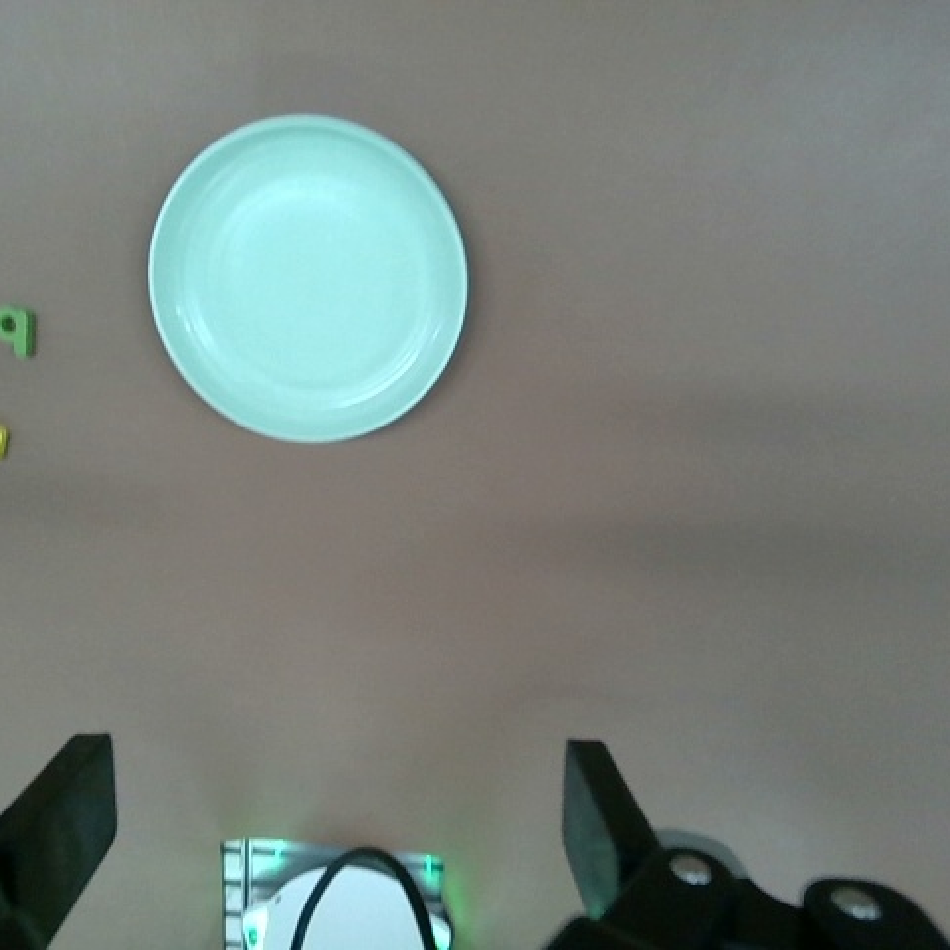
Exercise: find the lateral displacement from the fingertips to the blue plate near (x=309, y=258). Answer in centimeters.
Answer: left: 4.2cm
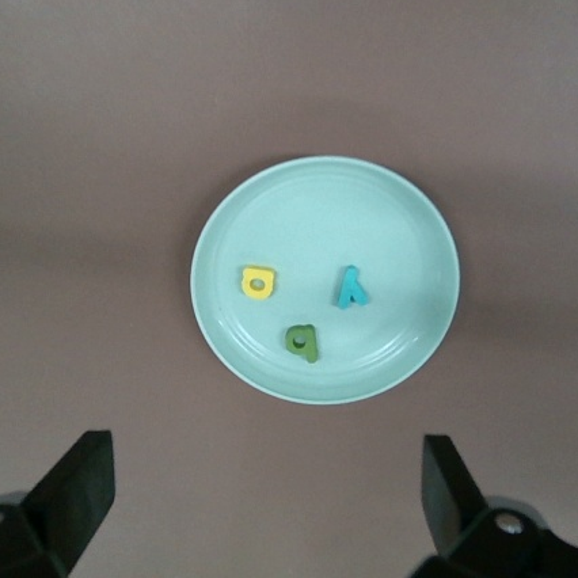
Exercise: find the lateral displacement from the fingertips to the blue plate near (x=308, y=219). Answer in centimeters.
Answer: right: 1.4cm
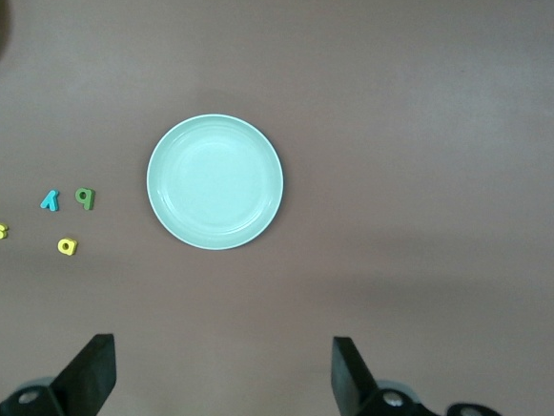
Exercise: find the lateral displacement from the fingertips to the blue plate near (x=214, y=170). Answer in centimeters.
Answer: left: 4.1cm
